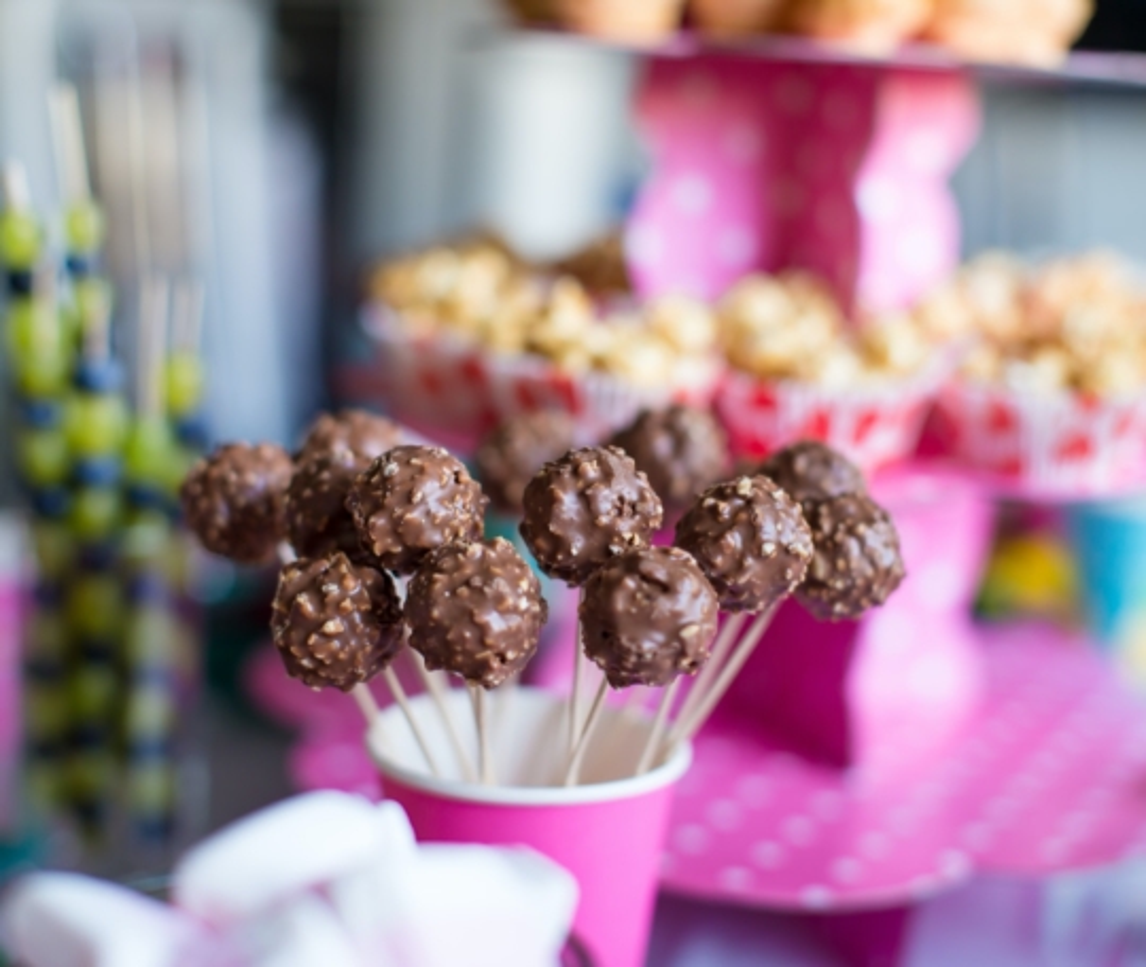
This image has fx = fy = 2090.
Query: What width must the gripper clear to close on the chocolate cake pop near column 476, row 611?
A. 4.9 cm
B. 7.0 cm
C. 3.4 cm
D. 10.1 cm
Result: C
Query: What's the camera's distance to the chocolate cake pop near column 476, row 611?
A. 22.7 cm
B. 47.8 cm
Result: B
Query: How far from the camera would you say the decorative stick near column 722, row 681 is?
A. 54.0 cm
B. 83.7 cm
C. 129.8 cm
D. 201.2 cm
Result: A
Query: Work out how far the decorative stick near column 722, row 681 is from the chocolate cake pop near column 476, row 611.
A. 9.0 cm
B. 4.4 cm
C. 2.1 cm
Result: A
